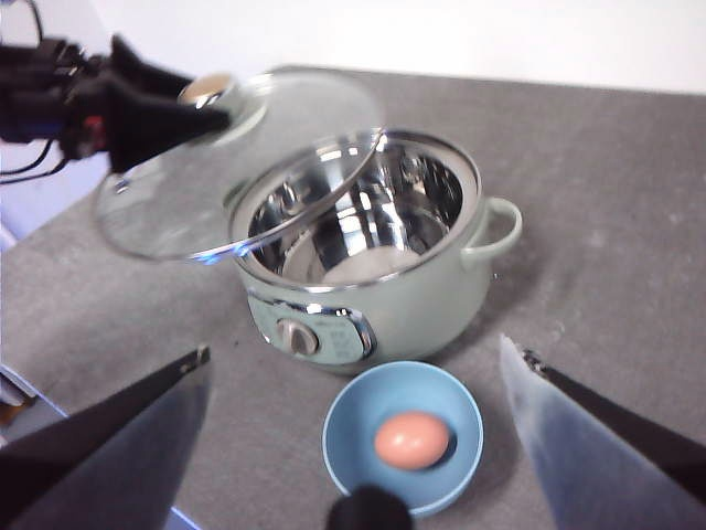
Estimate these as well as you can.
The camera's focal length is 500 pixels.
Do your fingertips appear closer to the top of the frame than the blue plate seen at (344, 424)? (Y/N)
Y
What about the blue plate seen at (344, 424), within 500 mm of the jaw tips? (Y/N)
Y
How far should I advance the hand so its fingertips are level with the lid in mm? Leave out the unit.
318
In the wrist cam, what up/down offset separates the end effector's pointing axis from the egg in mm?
192 down
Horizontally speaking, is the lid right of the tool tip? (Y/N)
N
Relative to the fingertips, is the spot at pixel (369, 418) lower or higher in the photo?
lower
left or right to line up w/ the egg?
right
